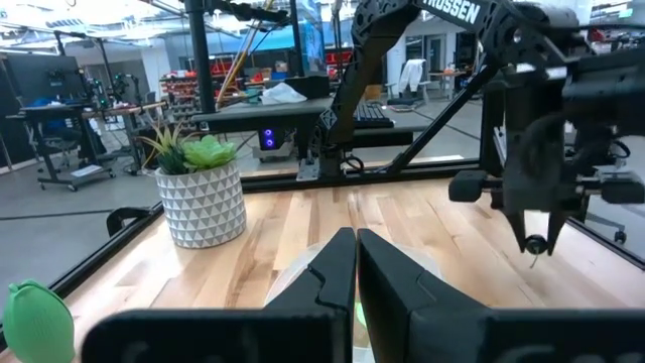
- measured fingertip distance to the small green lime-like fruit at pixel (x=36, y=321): 365 millimeters
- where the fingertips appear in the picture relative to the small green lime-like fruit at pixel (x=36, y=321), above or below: above
